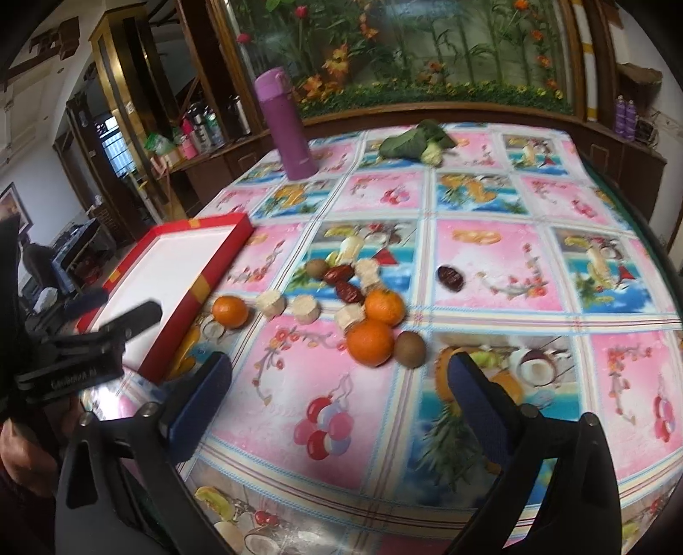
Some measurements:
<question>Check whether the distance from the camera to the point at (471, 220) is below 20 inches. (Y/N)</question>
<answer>Y.</answer>
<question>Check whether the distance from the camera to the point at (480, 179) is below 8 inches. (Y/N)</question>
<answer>N.</answer>
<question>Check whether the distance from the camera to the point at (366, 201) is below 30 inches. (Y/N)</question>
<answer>Y.</answer>
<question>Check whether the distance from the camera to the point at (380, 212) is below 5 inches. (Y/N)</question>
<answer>N.</answer>
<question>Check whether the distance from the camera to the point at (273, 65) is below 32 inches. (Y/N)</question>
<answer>N.</answer>
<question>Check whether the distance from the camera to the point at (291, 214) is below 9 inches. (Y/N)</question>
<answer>N.</answer>
